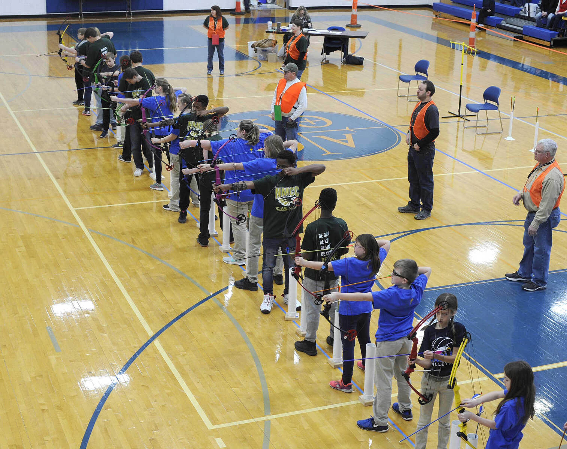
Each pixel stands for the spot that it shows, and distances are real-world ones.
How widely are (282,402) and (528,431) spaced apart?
2.18 metres

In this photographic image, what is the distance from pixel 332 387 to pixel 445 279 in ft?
8.91

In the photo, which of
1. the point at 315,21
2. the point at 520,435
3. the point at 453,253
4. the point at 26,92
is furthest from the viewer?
the point at 315,21

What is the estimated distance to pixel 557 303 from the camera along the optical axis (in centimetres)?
805

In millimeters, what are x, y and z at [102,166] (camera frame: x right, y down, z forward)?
(-3149, -1011, 11867)

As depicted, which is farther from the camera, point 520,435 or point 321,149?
point 321,149

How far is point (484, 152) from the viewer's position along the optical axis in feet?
43.0

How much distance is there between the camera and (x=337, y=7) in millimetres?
28969

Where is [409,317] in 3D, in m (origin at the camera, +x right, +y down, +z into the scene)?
(1.06, 0.78, 5.73)

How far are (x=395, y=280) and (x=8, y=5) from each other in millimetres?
23119

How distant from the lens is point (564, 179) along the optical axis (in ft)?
29.7

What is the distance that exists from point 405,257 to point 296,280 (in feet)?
7.41

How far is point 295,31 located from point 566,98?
6.95 meters

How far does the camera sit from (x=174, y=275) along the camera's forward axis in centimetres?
846

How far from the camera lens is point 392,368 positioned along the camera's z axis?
583 centimetres

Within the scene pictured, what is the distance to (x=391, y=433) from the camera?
19.3 ft

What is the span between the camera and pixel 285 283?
26.2 feet

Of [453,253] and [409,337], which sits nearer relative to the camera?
[409,337]

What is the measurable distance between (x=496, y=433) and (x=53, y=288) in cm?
536

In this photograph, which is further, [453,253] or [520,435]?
[453,253]

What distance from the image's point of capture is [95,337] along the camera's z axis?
23.4 feet

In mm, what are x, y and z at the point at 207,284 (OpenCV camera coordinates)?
(-932, 730, 8297)

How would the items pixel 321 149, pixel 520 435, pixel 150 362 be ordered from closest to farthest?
pixel 520 435
pixel 150 362
pixel 321 149
